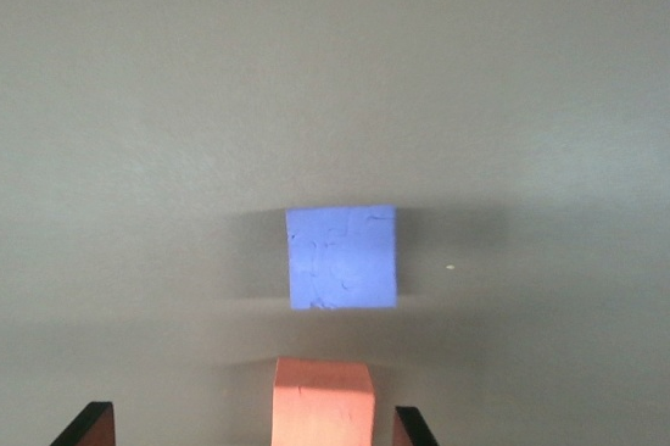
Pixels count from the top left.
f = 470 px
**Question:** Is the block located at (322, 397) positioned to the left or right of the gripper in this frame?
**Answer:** right

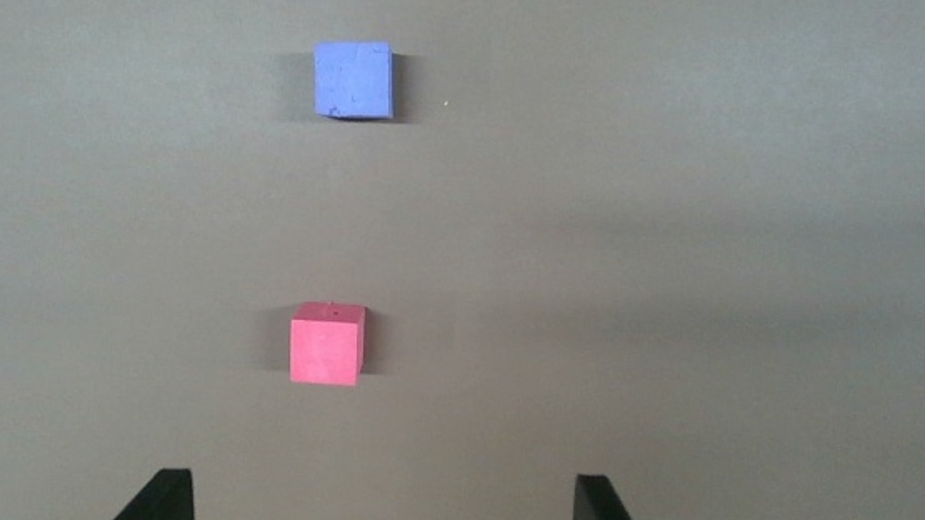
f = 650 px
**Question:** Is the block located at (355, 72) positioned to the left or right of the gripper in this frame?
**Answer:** left

